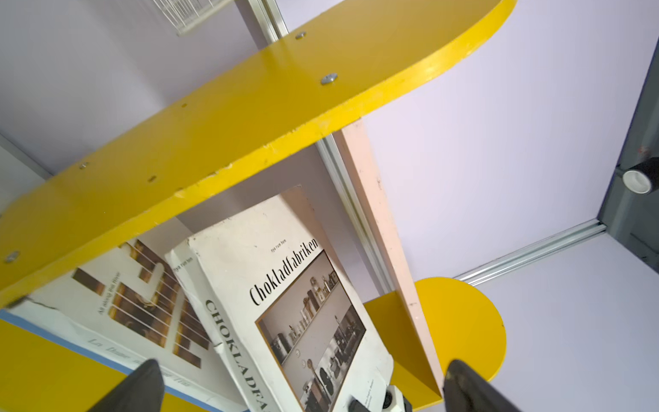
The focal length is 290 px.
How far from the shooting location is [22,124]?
1.230 ft

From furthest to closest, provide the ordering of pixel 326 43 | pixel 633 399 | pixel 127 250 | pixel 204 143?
pixel 633 399, pixel 127 250, pixel 326 43, pixel 204 143

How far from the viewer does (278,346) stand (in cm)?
22.9

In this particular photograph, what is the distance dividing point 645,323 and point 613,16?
579mm

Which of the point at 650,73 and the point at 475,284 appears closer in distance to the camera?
the point at 650,73

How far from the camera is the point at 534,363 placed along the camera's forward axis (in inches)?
26.44

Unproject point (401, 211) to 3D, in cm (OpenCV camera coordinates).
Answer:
(15.4, 1.1, 64.3)

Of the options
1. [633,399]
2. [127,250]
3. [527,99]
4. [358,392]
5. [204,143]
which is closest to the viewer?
[204,143]

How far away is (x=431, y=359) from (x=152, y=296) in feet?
1.090

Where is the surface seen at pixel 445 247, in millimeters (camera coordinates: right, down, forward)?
(288, 99, 749)

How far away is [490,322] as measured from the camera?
0.512 m

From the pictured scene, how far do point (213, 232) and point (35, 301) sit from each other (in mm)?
122

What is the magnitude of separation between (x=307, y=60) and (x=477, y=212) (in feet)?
1.998

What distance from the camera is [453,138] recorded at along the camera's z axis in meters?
0.558

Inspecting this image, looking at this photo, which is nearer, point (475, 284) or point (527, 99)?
point (527, 99)

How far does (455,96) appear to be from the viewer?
50.6 cm

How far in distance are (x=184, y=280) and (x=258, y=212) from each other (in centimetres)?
9.4

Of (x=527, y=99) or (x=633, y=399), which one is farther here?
(x=633, y=399)

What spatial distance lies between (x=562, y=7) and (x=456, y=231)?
1.389 ft

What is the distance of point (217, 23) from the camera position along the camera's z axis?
359 mm

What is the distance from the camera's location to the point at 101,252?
16.9 cm

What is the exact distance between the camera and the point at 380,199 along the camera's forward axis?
0.192m

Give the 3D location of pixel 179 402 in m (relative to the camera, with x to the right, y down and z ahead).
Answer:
(-0.243, 0.297, 0.441)
